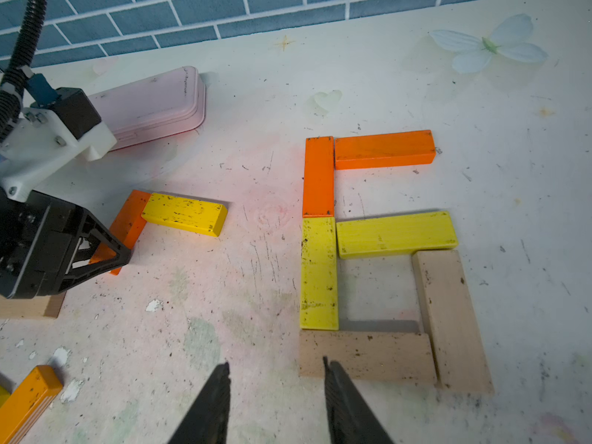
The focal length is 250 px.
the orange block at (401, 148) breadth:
3.1 centimeters
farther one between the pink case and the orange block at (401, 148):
the pink case
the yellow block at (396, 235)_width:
3.1 centimeters
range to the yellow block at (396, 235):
20.6 centimeters
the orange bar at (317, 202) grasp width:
2.8 centimeters
